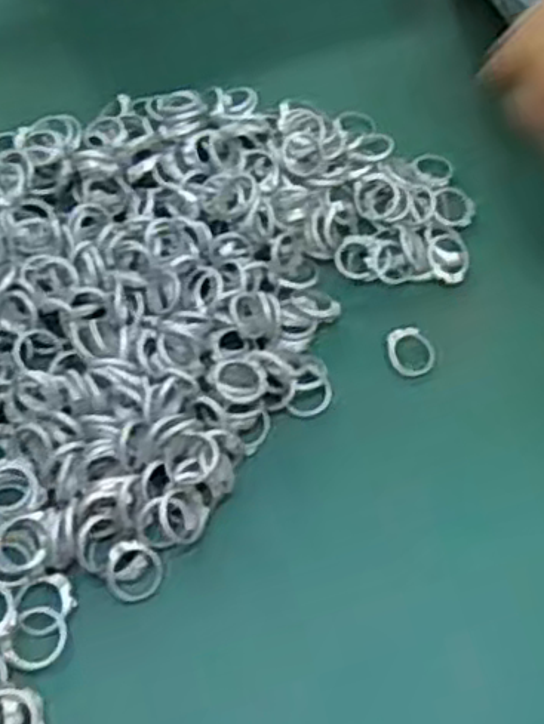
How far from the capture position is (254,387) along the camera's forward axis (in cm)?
37.8

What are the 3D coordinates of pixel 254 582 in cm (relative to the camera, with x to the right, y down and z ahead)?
(-0.6, 8.2, 36.0)

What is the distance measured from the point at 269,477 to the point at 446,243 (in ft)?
0.44

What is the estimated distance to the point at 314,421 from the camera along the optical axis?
38.7cm

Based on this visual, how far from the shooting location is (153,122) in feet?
1.48

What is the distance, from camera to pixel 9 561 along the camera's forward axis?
350mm

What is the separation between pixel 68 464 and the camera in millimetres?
363

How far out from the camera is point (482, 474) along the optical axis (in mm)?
380

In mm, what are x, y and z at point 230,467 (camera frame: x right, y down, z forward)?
(-16, 41, 372)

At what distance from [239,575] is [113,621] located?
4.8 centimetres

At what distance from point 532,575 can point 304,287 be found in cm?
15.1

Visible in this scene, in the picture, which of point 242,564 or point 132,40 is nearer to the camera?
point 242,564

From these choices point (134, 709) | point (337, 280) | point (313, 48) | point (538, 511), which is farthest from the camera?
point (313, 48)

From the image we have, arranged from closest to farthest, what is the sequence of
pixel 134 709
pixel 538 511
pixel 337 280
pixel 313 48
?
pixel 134 709, pixel 538 511, pixel 337 280, pixel 313 48

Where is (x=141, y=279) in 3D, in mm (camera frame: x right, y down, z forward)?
(-55, -35, 405)

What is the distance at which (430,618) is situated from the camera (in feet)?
1.19

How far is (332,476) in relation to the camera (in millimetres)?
379

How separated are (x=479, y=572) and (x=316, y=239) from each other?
0.16 metres

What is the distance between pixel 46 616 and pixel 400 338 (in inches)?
6.95

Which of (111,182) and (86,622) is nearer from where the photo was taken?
(86,622)

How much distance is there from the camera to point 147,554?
1.163 ft

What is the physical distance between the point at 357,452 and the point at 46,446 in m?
0.12
